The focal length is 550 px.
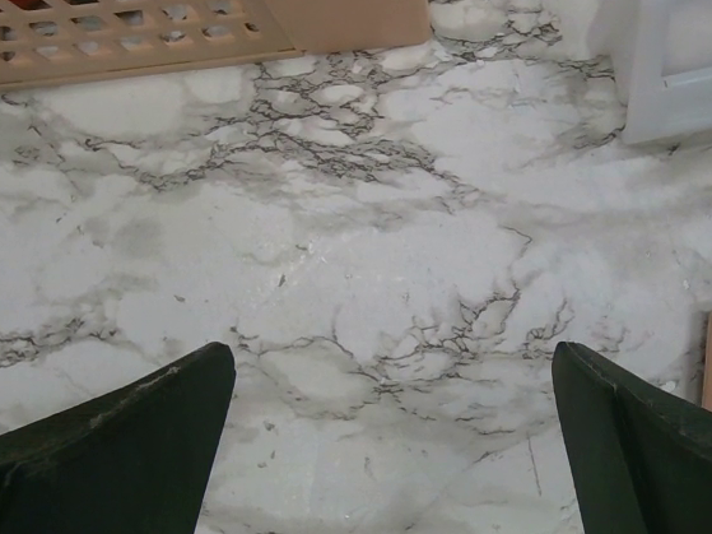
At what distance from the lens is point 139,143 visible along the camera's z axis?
31.0cm

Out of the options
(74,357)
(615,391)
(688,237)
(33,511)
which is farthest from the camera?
(74,357)

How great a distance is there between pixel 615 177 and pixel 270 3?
17.9 centimetres

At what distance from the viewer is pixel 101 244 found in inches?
12.21

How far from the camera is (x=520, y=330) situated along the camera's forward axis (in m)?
0.266

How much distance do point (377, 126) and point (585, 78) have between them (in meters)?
0.107

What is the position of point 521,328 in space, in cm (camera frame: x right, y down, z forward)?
(8.3, 3.0, 26.6)

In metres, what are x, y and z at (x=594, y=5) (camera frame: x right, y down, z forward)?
(0.120, -0.132, 0.269)

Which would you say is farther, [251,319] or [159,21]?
[251,319]

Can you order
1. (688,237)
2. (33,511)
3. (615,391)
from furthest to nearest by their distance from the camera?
1. (688,237)
2. (615,391)
3. (33,511)

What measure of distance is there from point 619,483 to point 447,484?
0.185 metres

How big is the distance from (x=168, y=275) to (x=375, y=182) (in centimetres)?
11.9

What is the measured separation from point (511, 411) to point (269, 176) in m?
0.172

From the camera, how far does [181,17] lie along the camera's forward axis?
275 mm

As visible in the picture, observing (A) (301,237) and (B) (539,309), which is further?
(A) (301,237)

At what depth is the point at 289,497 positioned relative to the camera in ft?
0.930

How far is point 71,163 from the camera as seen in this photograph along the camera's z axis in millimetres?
316

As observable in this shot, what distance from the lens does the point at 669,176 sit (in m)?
0.257

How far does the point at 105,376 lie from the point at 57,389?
0.090ft

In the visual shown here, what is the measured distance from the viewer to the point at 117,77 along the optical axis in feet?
1.024

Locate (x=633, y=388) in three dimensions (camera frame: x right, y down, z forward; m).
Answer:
(0.054, 0.023, 0.100)

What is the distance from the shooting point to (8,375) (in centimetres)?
31.6
